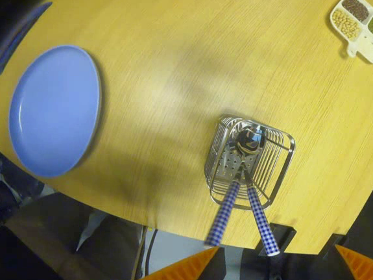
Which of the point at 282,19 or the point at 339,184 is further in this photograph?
the point at 339,184

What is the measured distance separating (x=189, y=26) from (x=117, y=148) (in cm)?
22.5

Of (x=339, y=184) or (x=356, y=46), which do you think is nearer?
(x=356, y=46)

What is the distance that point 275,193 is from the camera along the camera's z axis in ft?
0.791

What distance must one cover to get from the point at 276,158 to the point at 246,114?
9.2 cm

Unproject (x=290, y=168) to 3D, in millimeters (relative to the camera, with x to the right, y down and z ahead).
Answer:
(173, 54, 321)

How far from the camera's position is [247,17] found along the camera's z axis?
27.7 cm

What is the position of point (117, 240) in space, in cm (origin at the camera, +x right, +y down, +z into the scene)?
(-22.3, 28.9, 51.6)

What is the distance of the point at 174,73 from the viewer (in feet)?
0.971

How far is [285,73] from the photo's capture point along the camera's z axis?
292 millimetres

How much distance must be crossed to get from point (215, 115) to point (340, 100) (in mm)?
222

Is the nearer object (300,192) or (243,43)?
(243,43)

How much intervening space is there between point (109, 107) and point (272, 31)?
276mm

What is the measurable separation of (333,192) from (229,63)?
0.336 m

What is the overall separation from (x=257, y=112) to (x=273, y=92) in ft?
0.145

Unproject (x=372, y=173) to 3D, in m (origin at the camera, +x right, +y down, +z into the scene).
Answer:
(0.387, 0.074, 0.319)

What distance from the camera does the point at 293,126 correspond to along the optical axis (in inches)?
12.10

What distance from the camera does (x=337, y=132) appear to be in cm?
30.7

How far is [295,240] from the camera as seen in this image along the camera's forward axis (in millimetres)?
350

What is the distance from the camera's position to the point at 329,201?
0.332 m

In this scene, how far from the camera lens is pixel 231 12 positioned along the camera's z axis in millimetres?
276
